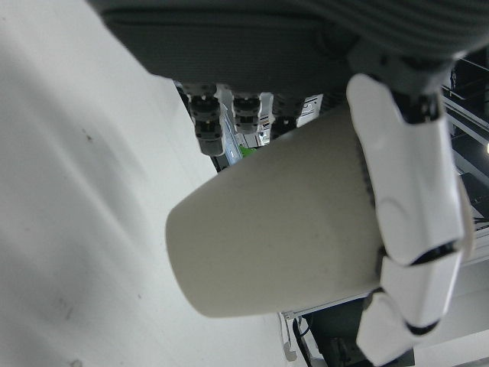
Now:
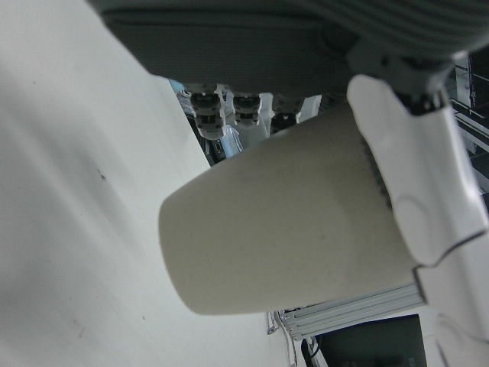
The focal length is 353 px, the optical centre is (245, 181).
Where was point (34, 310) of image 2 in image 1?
[9, 286]
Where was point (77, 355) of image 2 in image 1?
[65, 339]
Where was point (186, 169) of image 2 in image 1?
[177, 140]
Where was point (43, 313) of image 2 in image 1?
[20, 290]
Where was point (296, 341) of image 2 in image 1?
[288, 319]
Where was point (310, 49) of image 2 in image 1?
on the gripper
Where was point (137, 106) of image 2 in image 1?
[122, 66]
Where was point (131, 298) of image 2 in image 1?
[124, 275]
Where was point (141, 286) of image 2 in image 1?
[135, 261]
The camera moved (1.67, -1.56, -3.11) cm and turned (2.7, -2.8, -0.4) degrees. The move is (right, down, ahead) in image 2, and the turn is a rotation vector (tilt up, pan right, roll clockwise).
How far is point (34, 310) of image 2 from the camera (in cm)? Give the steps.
Same point in image 1: (9, 286)
Lens distortion: small
With the camera's turn undone = (9, 286) rotated by (-2.7, 2.8, 0.4) degrees = (29, 299)
Disparity in y = 299 - 310 = -11 px
Pixels from centre = 299 - 181 = 118 px
Depth = (focal length · move down - pixels from centre · move ahead) / disparity = (353 · (-1.56) - 118 · (-3.11)) / (-11) = (-550.68 - (-366.98)) / (-11) = -183.7 / (-11) = 16.7 cm
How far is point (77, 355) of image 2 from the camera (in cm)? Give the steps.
Same point in image 1: (65, 339)
Lens distortion: small
With the camera's turn undone = (65, 339) rotated by (-2.7, 2.8, 0.4) degrees = (81, 354)
Disparity in x = 81 - 77 = 4 px, too small to triangulate
Depth ≈ 19.0 cm
